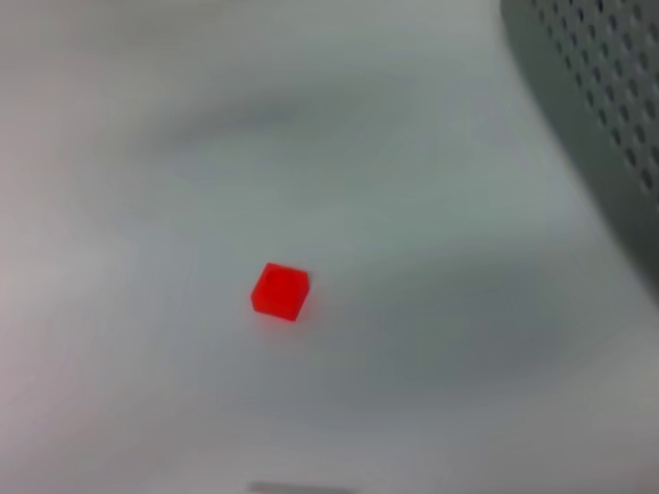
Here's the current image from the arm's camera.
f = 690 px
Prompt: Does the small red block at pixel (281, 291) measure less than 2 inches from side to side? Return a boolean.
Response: True

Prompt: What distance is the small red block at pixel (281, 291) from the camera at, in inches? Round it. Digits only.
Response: 9

